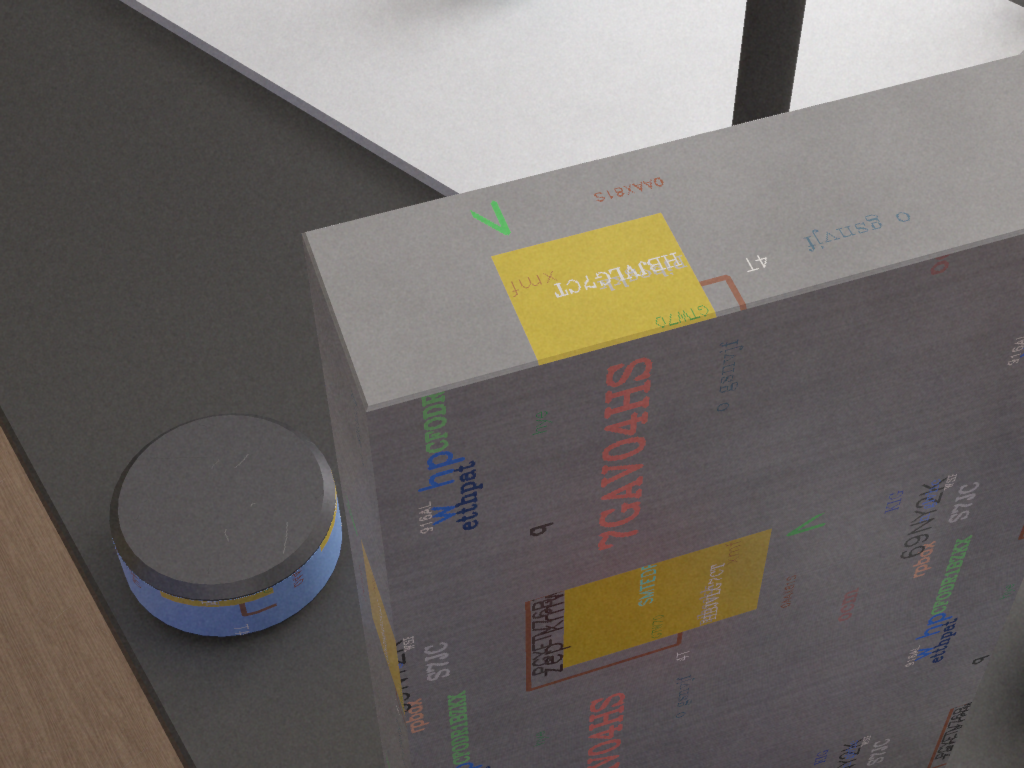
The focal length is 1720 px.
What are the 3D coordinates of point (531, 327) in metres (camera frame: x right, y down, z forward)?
(0.004, -0.012, 0.355)

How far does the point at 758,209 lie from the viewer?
37.5 centimetres

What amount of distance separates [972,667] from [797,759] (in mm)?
63

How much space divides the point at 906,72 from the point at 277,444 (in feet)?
1.212

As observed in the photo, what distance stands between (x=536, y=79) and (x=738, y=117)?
0.770 ft

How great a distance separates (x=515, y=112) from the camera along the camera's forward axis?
81.4 centimetres

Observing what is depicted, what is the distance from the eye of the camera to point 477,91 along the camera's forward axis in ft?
2.700

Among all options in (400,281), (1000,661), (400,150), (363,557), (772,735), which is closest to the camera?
(400,281)

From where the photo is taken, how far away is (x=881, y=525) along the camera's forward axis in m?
0.450

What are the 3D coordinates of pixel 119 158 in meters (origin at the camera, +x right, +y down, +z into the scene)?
(-0.184, -0.106, 0.808)

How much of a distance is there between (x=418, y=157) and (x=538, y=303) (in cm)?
44.8

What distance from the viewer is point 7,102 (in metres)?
0.833

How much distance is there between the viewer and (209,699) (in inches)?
24.85

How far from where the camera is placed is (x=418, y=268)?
36.6 cm

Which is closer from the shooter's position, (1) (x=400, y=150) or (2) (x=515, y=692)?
(2) (x=515, y=692)

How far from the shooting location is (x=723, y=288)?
361 mm

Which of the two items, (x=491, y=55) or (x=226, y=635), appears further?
(x=491, y=55)
